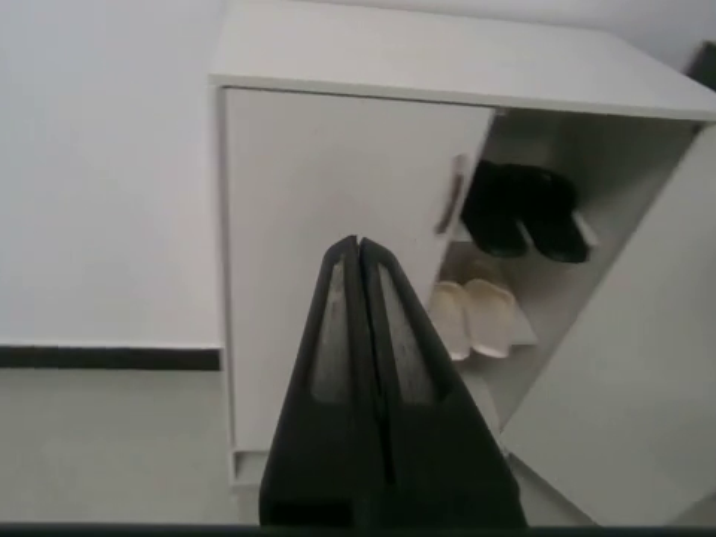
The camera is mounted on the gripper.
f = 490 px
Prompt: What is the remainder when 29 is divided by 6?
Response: The remainder is 5.

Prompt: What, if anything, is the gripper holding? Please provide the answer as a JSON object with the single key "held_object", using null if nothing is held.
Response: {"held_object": null}

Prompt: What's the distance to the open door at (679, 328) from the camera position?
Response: 58.0 cm

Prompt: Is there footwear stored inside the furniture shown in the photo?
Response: Yes, there is.

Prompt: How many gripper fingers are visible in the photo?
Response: There are two gripper fingers visible.

